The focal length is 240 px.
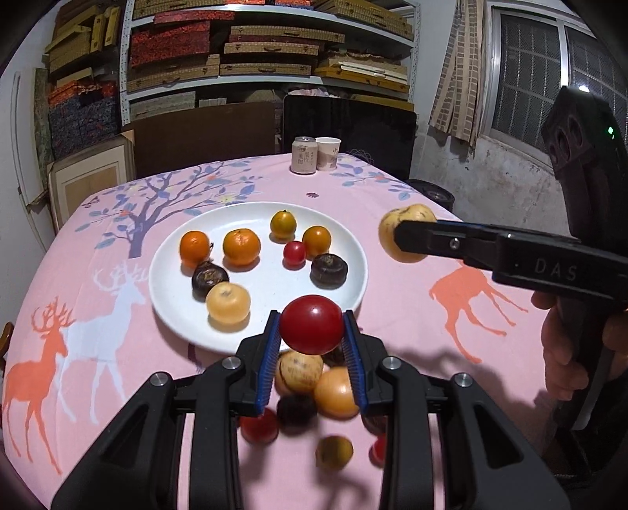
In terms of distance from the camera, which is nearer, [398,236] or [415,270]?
[398,236]

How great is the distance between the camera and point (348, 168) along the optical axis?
2.137 ft

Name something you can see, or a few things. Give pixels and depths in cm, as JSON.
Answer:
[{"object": "can", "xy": [303, 155], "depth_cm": 55.9}, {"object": "melon", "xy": [390, 240], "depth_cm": 14.3}, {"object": "red tomato", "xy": [312, 324], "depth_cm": 10.7}, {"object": "white plate", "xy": [173, 314], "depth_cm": 20.6}, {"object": "paper cup", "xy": [328, 154], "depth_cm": 59.0}]

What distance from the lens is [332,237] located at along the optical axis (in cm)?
33.5

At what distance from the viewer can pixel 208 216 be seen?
0.34m

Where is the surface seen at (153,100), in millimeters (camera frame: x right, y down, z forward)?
(-872, -876, 909)

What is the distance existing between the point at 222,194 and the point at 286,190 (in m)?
0.14

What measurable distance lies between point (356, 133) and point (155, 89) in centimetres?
124.5

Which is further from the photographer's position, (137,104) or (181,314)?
(137,104)

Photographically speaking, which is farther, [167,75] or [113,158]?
[113,158]

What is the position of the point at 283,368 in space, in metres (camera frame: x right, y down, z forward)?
(-0.021, 0.086, 0.174)

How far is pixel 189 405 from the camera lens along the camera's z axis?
62 millimetres

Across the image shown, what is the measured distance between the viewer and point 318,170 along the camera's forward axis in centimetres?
62.7

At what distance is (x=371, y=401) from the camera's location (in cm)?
6.3

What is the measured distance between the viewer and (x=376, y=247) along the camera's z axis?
36.3 cm

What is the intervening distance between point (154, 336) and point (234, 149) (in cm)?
127.3

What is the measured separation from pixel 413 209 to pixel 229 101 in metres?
1.45

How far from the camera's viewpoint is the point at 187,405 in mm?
62
